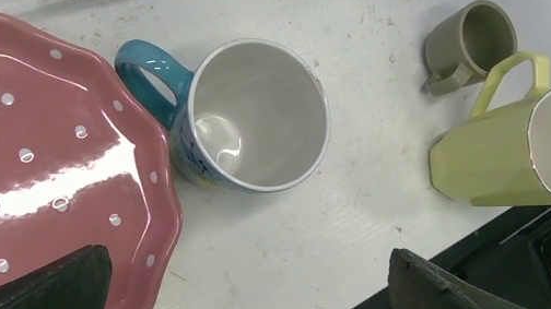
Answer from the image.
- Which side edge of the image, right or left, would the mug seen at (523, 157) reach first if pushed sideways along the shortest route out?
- right
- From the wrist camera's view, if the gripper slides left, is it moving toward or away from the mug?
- away from
